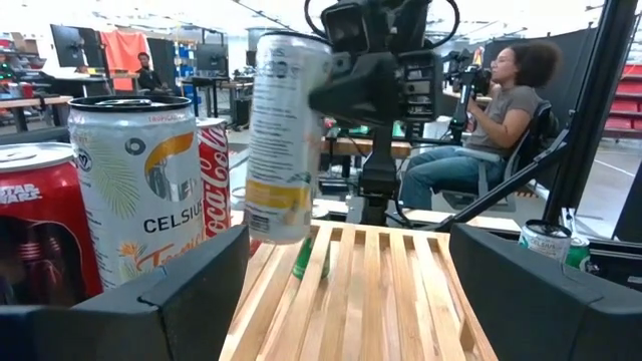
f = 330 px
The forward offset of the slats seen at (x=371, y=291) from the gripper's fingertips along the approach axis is 0.13 meters.
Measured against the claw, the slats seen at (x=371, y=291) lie right.
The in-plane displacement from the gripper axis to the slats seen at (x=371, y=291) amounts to 0.03 meters to the right and 0.13 meters down.
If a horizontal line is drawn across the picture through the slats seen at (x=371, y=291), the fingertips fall above it.
